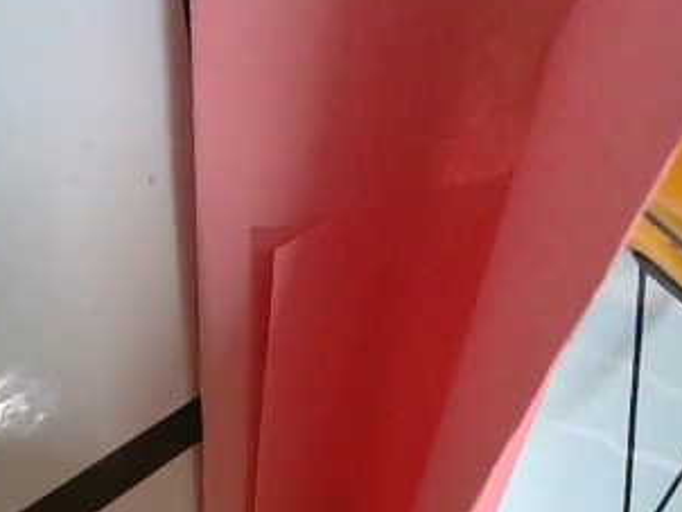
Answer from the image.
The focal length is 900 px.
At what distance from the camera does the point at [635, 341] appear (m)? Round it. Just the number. 0.17
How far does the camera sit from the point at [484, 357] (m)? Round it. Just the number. 0.08
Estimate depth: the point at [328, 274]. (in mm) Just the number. 80
